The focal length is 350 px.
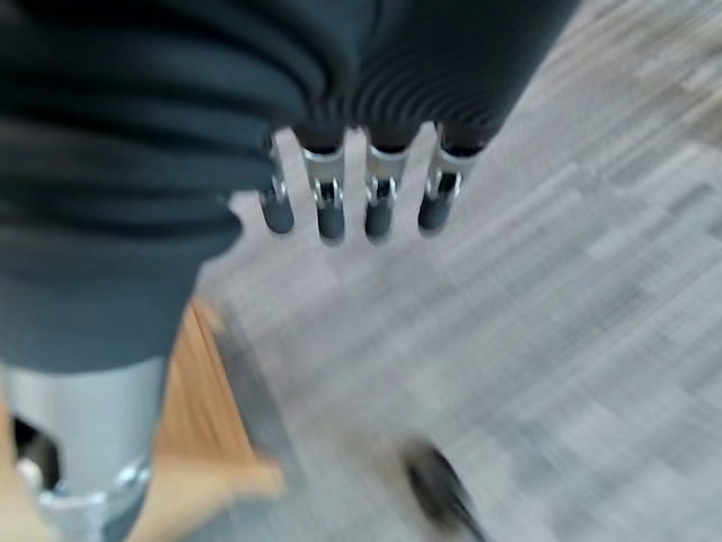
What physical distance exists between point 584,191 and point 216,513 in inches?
31.78

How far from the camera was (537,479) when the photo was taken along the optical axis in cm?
47.0

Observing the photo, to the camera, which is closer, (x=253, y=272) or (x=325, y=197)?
(x=325, y=197)

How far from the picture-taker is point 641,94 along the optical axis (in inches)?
26.82

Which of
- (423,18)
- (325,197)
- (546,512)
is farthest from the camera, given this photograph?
(546,512)

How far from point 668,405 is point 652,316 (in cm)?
12.5

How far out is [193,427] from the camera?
1.443ft

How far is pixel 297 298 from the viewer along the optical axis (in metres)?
0.699

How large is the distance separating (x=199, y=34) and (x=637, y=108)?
0.904 m

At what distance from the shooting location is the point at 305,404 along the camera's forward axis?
595mm

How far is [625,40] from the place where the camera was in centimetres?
75.8

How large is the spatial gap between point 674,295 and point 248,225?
792mm

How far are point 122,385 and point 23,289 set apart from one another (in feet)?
0.078

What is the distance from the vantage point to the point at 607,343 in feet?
1.688

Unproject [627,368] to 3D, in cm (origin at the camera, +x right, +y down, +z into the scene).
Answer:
(39.4, 11.2, 49.4)

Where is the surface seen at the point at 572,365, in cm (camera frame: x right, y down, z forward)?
(33.0, 11.1, 51.5)

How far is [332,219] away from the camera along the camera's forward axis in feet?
0.594

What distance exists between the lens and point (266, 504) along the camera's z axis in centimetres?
53.8

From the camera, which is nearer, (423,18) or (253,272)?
(423,18)

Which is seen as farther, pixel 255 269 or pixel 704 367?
pixel 255 269

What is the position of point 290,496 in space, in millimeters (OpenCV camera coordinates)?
(-79, 311, 536)

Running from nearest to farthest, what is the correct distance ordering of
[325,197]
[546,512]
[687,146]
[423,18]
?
1. [423,18]
2. [325,197]
3. [546,512]
4. [687,146]

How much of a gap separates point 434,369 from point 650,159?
0.524 metres
